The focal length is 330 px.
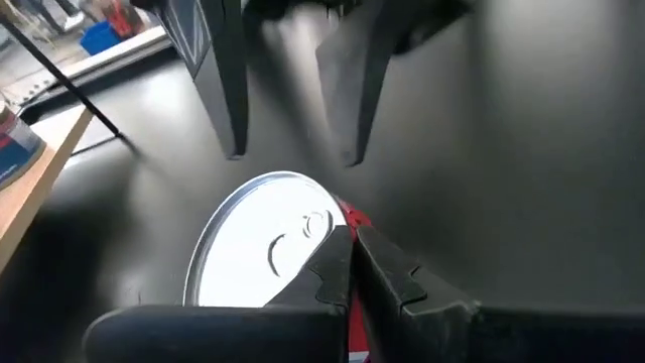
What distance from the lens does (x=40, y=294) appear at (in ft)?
0.81

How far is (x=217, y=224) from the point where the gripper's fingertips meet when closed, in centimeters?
7.4

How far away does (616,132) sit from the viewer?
0.17m

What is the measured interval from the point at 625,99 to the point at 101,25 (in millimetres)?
5375

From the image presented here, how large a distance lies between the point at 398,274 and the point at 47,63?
15.58 inches

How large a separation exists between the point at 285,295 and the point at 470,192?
150 millimetres

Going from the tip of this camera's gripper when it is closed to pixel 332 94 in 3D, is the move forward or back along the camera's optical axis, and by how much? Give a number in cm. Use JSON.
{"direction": "forward", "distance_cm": 3.3}

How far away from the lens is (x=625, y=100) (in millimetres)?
186

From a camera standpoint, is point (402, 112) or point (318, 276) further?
point (402, 112)

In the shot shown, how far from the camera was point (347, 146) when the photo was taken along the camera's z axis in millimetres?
134

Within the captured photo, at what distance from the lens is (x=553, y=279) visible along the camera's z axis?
14.1 centimetres

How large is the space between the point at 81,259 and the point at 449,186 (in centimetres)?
27.9

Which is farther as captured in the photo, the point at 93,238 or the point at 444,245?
the point at 93,238

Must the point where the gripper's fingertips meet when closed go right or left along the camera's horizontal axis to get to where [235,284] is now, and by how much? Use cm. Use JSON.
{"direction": "left", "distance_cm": 4.7}

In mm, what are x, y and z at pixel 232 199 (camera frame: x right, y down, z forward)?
(-43, 7, 152)

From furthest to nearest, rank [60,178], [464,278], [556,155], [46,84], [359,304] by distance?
1. [46,84]
2. [60,178]
3. [556,155]
4. [464,278]
5. [359,304]

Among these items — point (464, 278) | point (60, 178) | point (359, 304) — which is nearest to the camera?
point (359, 304)

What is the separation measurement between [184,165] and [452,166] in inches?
8.74

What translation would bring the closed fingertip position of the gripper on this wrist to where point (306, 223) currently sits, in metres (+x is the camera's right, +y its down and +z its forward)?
(-0.017, -0.004, 0.016)

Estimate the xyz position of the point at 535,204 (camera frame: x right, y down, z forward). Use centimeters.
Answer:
(10.7, 1.0, 16.5)

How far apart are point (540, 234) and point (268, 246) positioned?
0.420 feet

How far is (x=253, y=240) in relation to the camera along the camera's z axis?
0.14m

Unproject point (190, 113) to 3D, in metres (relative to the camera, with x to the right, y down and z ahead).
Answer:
(-0.143, -0.077, 0.349)

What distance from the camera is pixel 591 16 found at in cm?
24.1

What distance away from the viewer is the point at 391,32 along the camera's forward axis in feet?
0.42

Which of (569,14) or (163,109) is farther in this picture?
(163,109)

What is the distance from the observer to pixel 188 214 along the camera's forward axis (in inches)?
9.76
